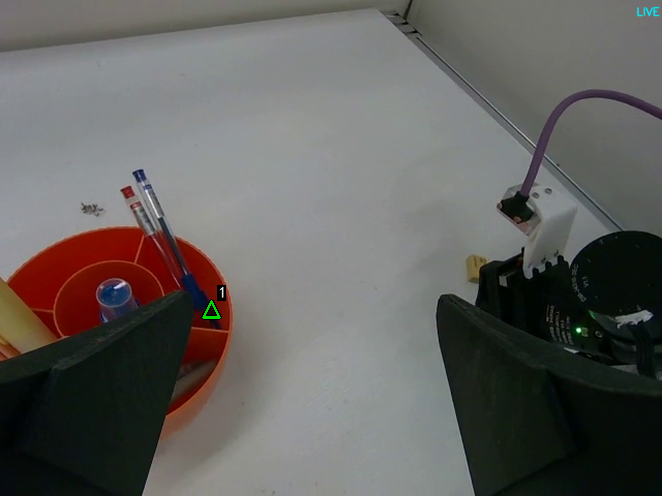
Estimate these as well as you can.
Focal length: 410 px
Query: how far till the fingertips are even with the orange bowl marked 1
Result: 8.2 cm more.
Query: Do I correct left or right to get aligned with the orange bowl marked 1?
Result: For the orange bowl marked 1, it's left.
